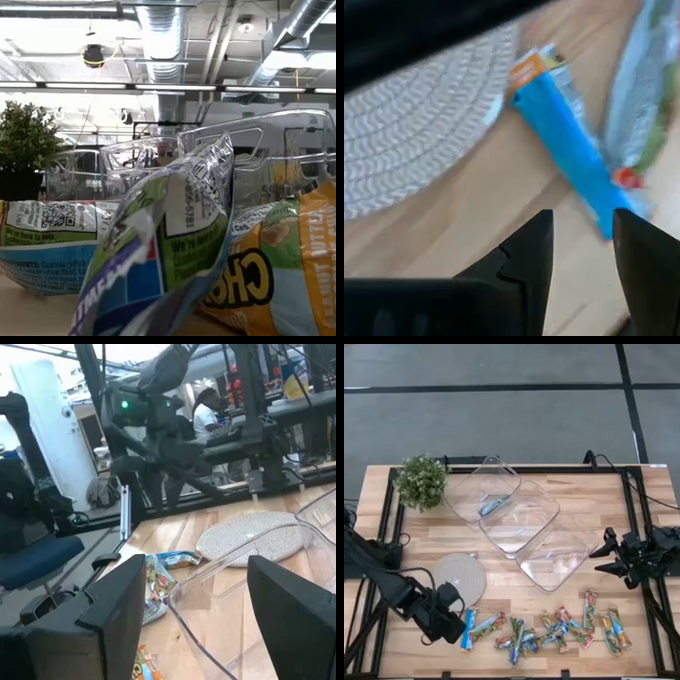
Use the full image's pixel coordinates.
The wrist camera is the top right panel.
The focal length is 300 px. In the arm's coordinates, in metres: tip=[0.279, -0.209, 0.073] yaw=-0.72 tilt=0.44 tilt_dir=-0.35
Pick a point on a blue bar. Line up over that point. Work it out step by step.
Blue bar: pixel (570, 149)
Going straight down, the gripper lands at: (523, 180)
Gap right in the image ≈ 0.026 m
Gap up in the image ≈ 0.017 m
Image right, in the arm's axes = (cos(yaw), sin(yaw)) = (cos(-0.72), sin(-0.72)) = (0.752, -0.659)
Image up, in the arm's axes = (-sin(yaw), cos(yaw)) = (0.659, 0.752)
Move = gap right × image right + gap up × image up = 0.026 × (0.752, -0.659) + 0.017 × (0.659, 0.752) = (0.031, -0.004) m
Goal = tip + move = (0.279, -0.209) + (0.031, -0.004) = (0.310, -0.213) m
Length of the move = √(0.031² + (-0.004)²) = 0.031 m
Lined up before moving (within 0.02 m)? 0.031 ≥ 0.02, so no
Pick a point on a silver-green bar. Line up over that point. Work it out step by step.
Silver-green bar: pixel (645, 103)
Going straight down, the gripper lands at: (523, 180)
Gap right in the image ≈ 0.072 m
Gap up in the image ≈ 0.044 m
Image right, in the arm's axes = (cos(yaw), sin(yaw)) = (cos(-0.72), sin(-0.72)) = (0.752, -0.659)
Image up, in the arm's axes = (-sin(yaw), cos(yaw)) = (0.659, 0.752)
Move = gap right × image right + gap up × image up = 0.072 × (0.752, -0.659) + 0.044 × (0.659, 0.752) = (0.083, -0.014) m
Goal = tip + move = (0.279, -0.209) + (0.083, -0.014) = (0.362, -0.223) m
Length of the move = √(0.083² + (-0.014)²) = 0.084 m
Lined up before moving (within 0.02 m)? 0.084 ≥ 0.02, so no
